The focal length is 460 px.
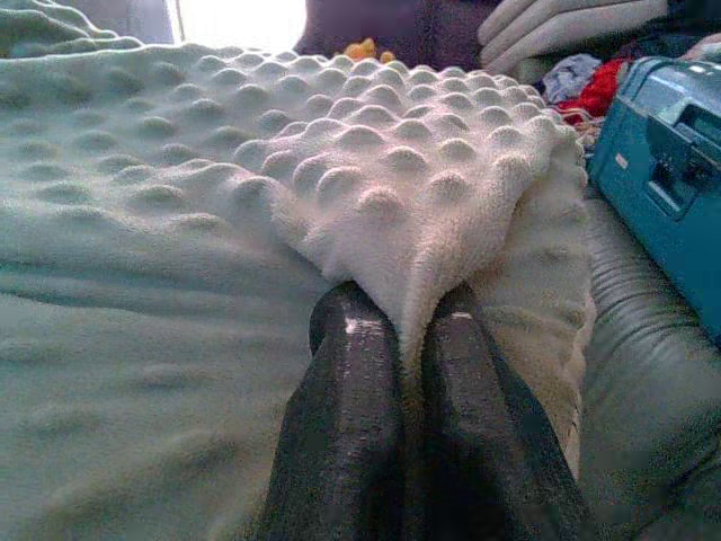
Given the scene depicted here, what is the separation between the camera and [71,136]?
13.7 cm

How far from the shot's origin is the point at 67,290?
0.096 m

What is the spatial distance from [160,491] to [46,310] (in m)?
0.045

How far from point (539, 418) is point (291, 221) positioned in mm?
66

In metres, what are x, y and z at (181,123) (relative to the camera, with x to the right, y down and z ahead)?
(-0.058, -0.046, 0.146)

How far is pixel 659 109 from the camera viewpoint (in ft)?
2.539

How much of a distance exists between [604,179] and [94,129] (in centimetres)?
97.9

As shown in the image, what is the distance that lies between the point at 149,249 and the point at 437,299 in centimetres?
6.3

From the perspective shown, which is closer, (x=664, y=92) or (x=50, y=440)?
(x=50, y=440)

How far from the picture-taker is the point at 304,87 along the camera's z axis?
170 mm

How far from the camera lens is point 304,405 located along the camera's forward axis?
0.063m

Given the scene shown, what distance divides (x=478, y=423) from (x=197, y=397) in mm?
54

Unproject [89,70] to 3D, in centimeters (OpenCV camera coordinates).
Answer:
(-9.2, -6.7, 15.3)

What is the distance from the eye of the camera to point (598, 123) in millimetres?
1105

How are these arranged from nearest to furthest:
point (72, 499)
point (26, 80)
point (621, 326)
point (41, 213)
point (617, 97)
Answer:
point (72, 499)
point (41, 213)
point (26, 80)
point (621, 326)
point (617, 97)

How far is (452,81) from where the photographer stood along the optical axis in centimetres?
18.4

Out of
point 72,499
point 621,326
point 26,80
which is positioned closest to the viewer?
point 72,499

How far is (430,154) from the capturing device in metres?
0.126

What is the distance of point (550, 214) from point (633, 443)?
0.631 metres

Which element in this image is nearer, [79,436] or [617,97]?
[79,436]

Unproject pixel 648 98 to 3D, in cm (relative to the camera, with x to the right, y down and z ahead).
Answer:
(50.7, -30.2, 81.4)

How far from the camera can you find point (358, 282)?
0.085 metres

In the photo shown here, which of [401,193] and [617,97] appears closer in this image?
[401,193]
